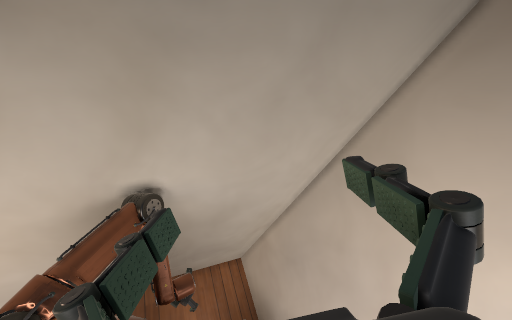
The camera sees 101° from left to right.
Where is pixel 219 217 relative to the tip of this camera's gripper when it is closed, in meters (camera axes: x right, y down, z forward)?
(-0.203, 0.288, 1.004)

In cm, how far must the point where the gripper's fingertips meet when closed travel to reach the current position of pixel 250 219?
124.7

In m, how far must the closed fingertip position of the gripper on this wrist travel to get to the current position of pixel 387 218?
0.088

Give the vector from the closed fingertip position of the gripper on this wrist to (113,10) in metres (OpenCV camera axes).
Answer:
(-0.238, -0.278, 0.185)

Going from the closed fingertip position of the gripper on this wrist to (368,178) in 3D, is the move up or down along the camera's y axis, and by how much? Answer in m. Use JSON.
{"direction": "up", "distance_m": 0.018}

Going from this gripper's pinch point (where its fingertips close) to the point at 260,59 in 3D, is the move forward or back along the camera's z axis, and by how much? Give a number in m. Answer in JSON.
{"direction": "forward", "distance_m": 0.344}

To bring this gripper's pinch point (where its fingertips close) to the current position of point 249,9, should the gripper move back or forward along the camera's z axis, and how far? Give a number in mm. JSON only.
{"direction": "forward", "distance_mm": 252}

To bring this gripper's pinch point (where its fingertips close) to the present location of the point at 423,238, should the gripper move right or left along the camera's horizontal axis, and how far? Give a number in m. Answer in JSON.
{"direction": "right", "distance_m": 0.055}

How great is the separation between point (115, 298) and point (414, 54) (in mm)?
908

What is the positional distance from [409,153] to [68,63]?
98.5 cm

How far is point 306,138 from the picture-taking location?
0.848 metres

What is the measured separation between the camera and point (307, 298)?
127.8cm

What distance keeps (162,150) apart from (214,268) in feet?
5.612

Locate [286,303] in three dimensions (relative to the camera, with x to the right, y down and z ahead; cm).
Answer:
(21.1, 99.4, 147.1)

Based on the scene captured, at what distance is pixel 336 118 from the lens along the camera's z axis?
0.809 metres

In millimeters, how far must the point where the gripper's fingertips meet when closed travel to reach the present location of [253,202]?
1020

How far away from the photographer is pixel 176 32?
40.8 cm

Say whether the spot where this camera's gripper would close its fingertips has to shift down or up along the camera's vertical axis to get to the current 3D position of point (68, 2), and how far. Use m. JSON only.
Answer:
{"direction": "up", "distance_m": 0.273}

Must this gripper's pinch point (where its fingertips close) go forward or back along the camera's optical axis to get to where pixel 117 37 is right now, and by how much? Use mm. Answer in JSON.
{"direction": "forward", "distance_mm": 215}

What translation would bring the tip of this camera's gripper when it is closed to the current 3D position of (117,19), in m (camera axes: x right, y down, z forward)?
(-0.238, -0.270, 0.196)
